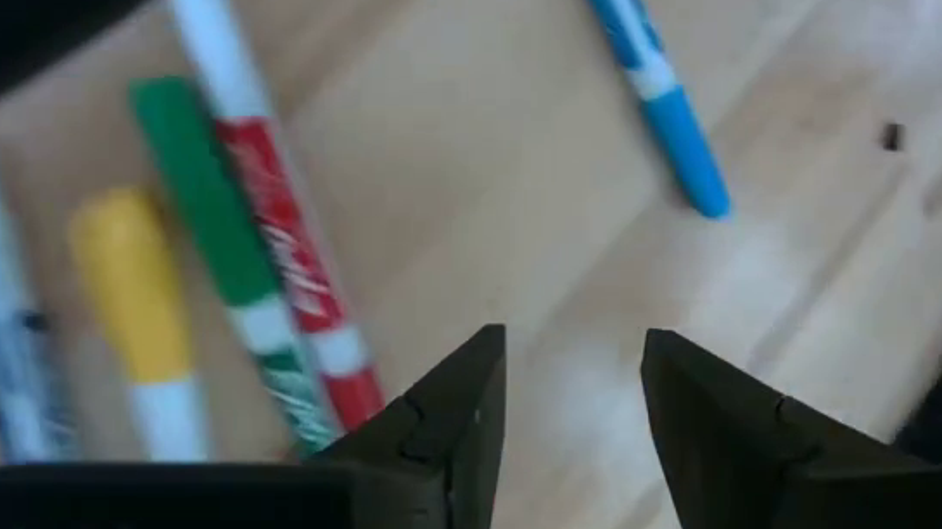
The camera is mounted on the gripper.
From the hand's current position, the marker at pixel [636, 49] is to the right.
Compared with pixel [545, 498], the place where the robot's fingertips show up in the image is higher.
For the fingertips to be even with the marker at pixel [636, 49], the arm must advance 6 centimetres.
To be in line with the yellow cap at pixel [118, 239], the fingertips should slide 9 centimetres to the left.
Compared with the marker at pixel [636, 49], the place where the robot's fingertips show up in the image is lower.
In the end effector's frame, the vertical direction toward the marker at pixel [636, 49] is up.
